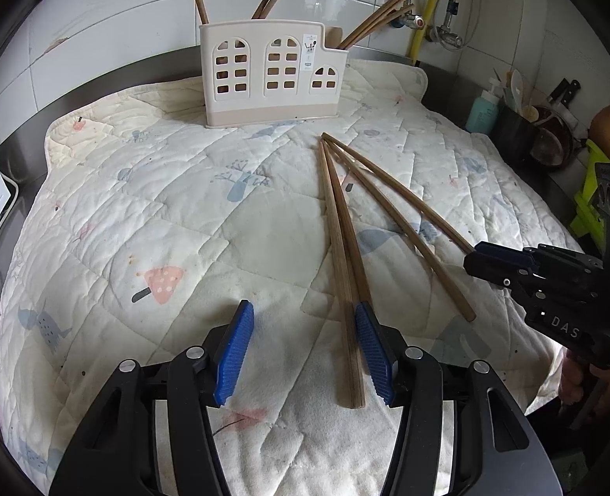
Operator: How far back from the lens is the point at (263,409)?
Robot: roughly 3.7 in
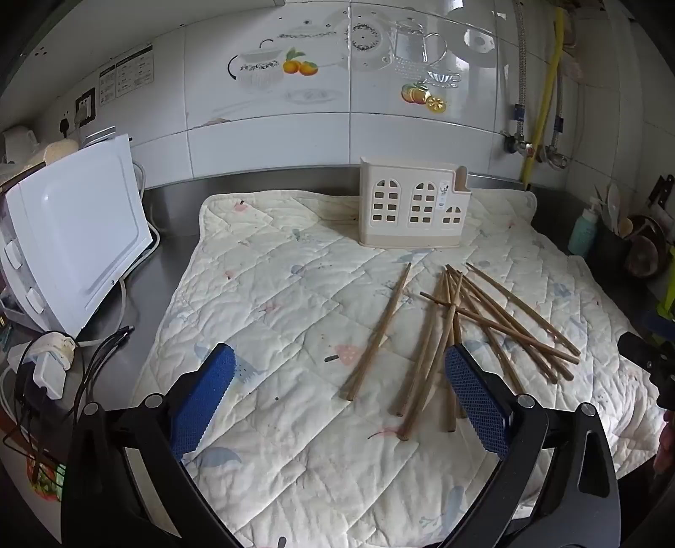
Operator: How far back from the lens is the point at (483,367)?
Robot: roughly 9.2 in
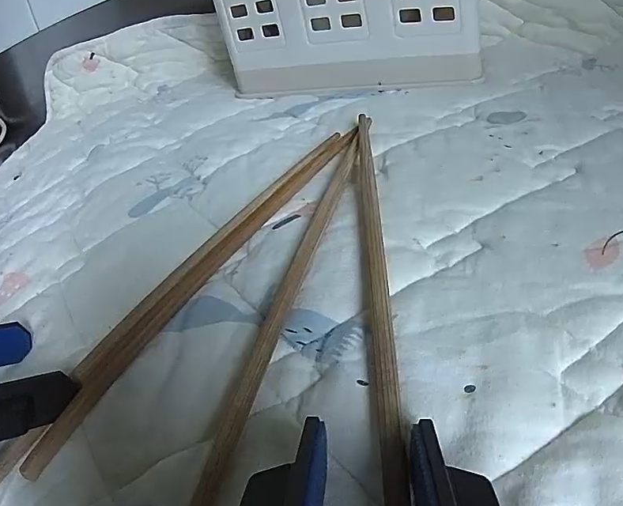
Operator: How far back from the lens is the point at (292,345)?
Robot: roughly 6.3 in
